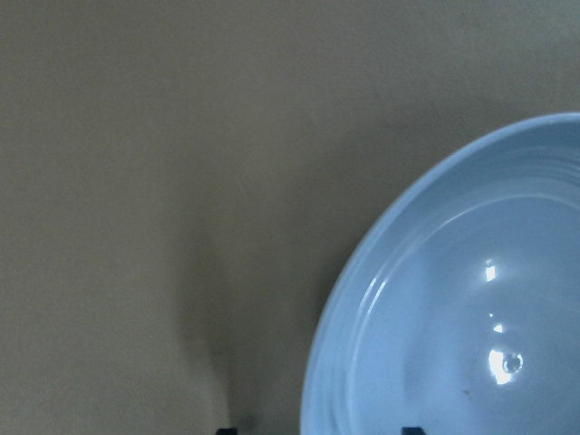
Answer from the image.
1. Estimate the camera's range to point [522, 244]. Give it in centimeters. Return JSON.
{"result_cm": 16.6}
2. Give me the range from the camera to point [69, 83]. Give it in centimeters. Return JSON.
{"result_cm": 12.7}
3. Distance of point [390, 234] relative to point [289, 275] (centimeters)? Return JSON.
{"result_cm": 4.0}
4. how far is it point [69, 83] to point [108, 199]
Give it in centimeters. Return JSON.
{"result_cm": 3.6}
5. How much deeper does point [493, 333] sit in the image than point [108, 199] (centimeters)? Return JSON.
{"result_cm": 3.5}
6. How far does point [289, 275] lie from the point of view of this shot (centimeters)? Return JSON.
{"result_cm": 15.2}
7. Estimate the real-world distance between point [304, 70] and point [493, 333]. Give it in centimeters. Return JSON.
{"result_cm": 12.6}
